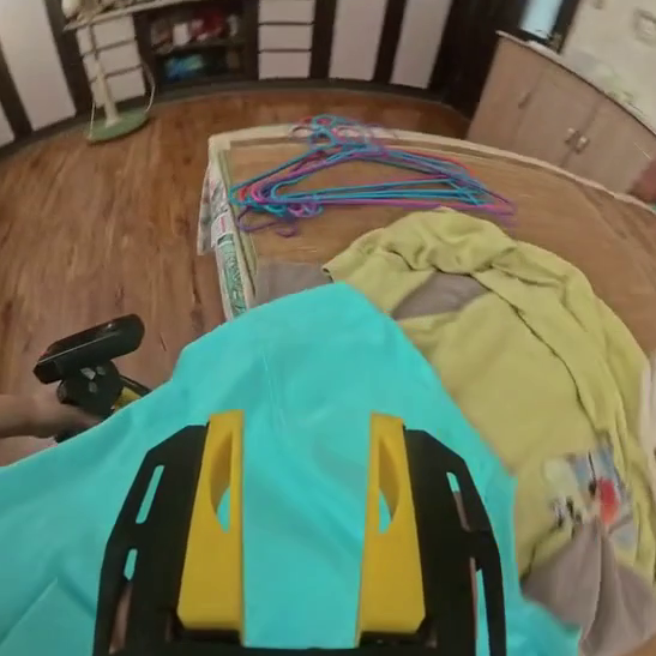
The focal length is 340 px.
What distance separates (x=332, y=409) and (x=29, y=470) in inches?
12.35

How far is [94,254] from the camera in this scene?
4.279ft

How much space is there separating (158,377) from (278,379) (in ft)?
2.788

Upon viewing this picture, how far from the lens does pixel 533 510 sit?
32.7 cm

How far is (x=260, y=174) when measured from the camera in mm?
608

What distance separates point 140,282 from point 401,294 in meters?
1.142

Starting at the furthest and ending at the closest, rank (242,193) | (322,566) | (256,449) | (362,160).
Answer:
(362,160) > (242,193) > (256,449) > (322,566)

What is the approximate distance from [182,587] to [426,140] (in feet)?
3.488

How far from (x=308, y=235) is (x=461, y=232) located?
0.850 feet

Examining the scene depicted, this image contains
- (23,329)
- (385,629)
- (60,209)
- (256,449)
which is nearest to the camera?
(385,629)

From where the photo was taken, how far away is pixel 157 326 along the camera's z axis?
44.19 inches

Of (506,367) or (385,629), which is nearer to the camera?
(385,629)

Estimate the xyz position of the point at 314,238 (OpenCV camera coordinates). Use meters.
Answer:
(-0.019, -0.145, 0.542)

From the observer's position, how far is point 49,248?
1.319 metres

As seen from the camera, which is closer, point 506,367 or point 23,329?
point 506,367

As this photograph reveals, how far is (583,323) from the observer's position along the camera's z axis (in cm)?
51.5

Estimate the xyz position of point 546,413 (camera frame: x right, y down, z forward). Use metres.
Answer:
(0.307, 0.099, 0.406)

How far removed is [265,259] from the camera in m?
0.500

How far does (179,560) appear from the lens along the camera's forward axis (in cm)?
5.5

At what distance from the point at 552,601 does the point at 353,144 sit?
84.4 cm

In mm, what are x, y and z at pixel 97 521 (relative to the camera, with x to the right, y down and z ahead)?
(-206, 161, 218)

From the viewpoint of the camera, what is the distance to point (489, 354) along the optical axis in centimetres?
44.3

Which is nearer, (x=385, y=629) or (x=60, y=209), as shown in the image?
(x=385, y=629)
